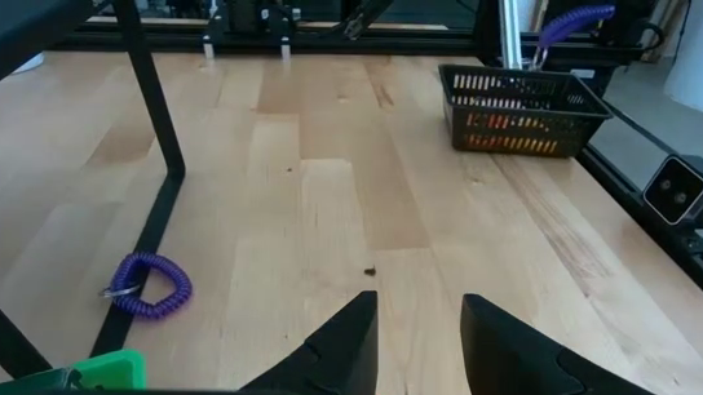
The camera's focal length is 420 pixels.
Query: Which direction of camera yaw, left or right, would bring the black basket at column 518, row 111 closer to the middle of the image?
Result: right
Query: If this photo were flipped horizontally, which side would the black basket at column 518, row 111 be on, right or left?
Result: left
